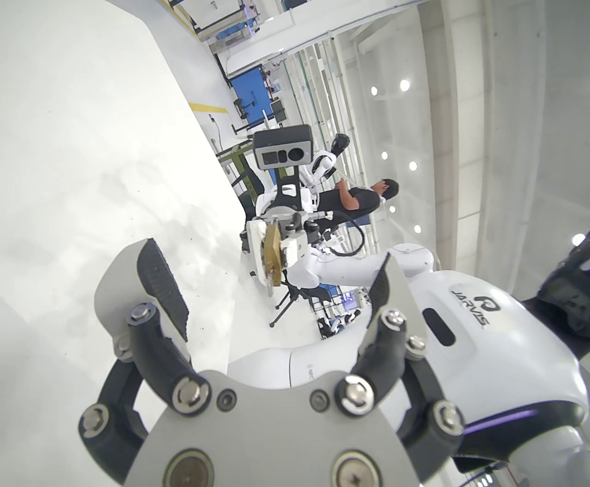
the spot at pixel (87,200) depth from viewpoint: 22 centimeters
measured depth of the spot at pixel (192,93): 281 centimeters
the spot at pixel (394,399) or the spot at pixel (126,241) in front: the spot at pixel (126,241)
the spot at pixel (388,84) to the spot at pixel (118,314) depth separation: 402 centimeters
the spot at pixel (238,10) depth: 374 centimeters
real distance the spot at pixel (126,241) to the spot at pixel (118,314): 22 centimeters
